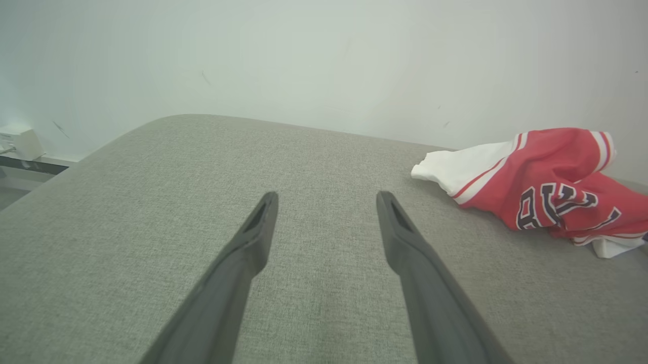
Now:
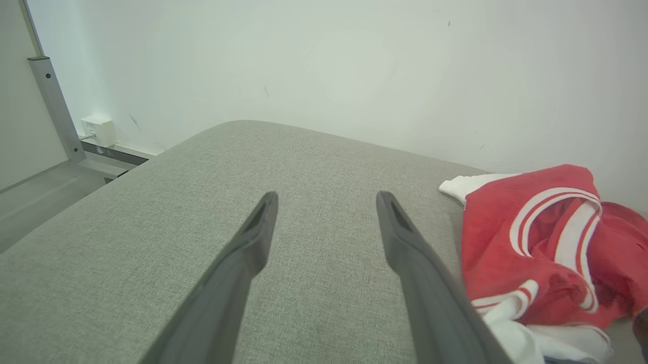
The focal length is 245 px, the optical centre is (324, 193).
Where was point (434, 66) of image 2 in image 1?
[389, 39]
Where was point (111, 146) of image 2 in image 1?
[37, 159]
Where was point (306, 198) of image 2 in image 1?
[243, 208]
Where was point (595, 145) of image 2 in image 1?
[556, 113]
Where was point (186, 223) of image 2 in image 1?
[79, 263]
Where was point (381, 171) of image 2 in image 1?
[337, 163]
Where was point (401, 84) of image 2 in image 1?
[356, 61]
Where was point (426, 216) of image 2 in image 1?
hidden
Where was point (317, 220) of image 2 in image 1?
hidden
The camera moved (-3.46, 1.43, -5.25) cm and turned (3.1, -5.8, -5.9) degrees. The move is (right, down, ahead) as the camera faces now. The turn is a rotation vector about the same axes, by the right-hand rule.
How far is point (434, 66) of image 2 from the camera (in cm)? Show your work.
Match in image 1: (389, 39)
Lens distortion: small
Corrected for the turn = (389, 39) rotated by (-3.1, 5.8, 5.9) degrees = (429, 61)
Shift in x = 429 - 434 = -5 px, too small to triangulate
Estimated depth ~ 54.9 cm
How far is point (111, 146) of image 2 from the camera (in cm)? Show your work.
Match in image 1: (37, 159)
Lens distortion: too large to triangulate
Estimated depth ~ 83.0 cm
